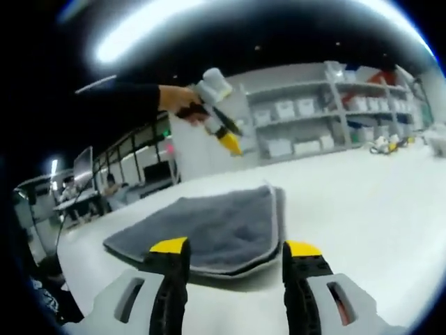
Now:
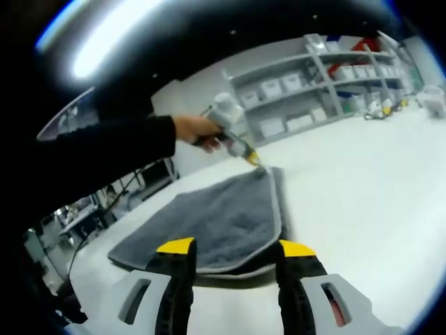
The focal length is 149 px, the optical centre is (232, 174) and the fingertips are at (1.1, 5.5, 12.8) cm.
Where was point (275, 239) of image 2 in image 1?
[271, 251]
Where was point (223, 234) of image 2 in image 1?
[222, 240]
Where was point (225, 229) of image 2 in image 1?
[225, 235]
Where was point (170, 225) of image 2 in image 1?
[170, 226]
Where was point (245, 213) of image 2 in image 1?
[245, 224]
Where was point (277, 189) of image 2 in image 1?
[276, 207]
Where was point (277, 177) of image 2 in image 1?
[278, 196]
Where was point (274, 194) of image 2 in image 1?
[273, 211]
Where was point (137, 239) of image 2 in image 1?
[135, 233]
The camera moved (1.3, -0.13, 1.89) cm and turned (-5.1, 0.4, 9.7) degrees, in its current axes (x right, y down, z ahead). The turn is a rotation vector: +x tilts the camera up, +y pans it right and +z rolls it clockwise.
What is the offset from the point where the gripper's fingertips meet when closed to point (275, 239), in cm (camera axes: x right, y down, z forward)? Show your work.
Same point in image 1: (271, 251)
Lens distortion: too large to triangulate
Depth by eye ≈ 12.2 cm
Right of the camera ≈ 3.9 cm
Down from the camera ≈ 5.9 cm
From the fingertips = (right, down, depth) - fingertips = (3.9, 5.9, 12.2) - (1.1, 5.5, 12.8) = (2.8, 0.4, -0.6) cm
Between the fingers? maybe
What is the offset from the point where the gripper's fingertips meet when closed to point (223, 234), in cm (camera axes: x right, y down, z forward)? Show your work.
Same point in image 1: (222, 240)
Lens distortion: small
Without the rotation = (222, 240) rotated by (5.1, -0.4, -9.7) degrees = (231, 226)
Disparity in x = 231 - 223 = 8 px, too small to triangulate
Depth by eye ≈ 18.0 cm
Right of the camera ≈ -1.1 cm
Down from the camera ≈ 7.8 cm
From the fingertips = (right, down, depth) - fingertips = (-1.1, 7.8, 18.0) - (1.1, 5.5, 12.8) = (-2.2, 2.3, 5.2) cm
Between the fingers? no
